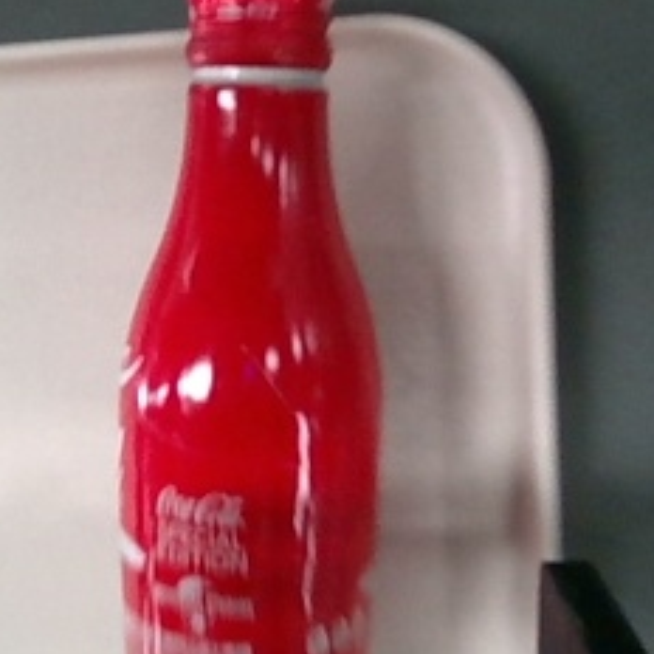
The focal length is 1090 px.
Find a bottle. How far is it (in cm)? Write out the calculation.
Pixel: (252, 370)
Endpoints: (122, 429), (378, 431)
Size in the image = √((378 - 122)² + (431 - 429)²) = 256 px
Actual size ≈ 5.0 cm
Distance from the camera = focal length · actual size / size in the image = 1090 · 5.0 / 256 = 21.3 cm
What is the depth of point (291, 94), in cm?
21.0
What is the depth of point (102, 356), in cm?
26.8
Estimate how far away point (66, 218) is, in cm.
27.0
